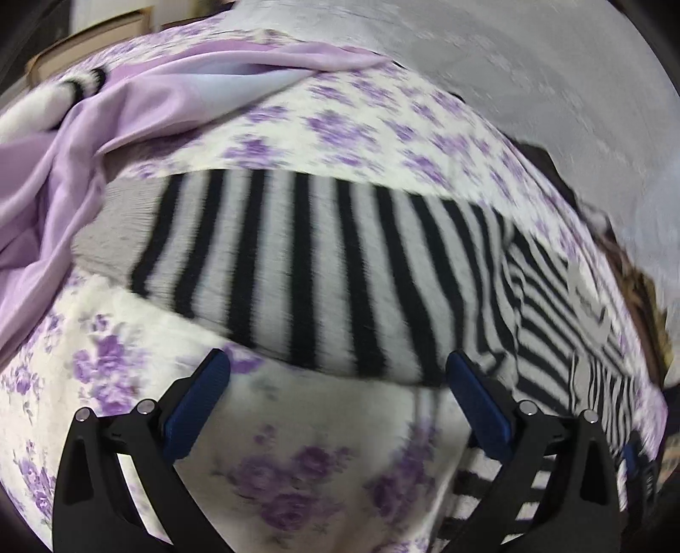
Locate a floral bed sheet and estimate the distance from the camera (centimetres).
x=127, y=365, 8.9 centimetres
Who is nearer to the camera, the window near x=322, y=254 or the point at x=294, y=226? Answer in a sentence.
I'd need a view that shows the window, and this one doesn't.
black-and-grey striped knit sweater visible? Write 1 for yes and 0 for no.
1
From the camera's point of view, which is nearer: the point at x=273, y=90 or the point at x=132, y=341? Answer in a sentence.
When the point at x=273, y=90 and the point at x=132, y=341 are compared by distance to the camera, the closer is the point at x=132, y=341.
